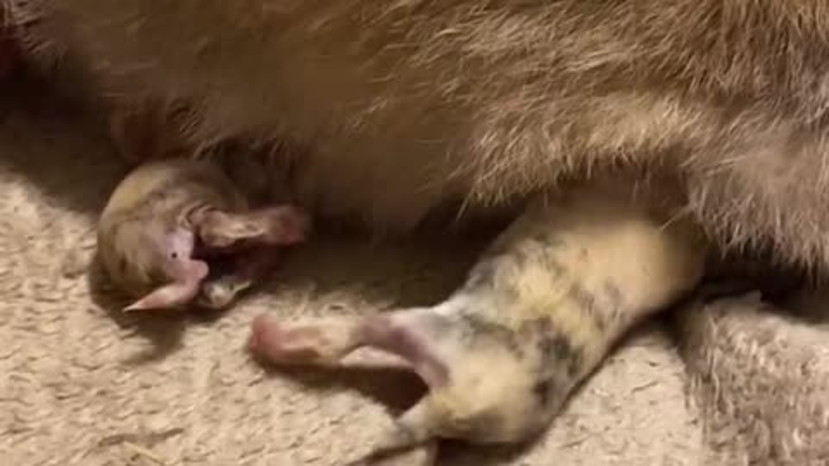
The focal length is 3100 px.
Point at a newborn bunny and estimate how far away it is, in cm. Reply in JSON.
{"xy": [189, 235], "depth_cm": 71.4}
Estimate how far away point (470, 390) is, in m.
0.674
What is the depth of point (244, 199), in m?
0.738
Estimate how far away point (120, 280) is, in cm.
72.1
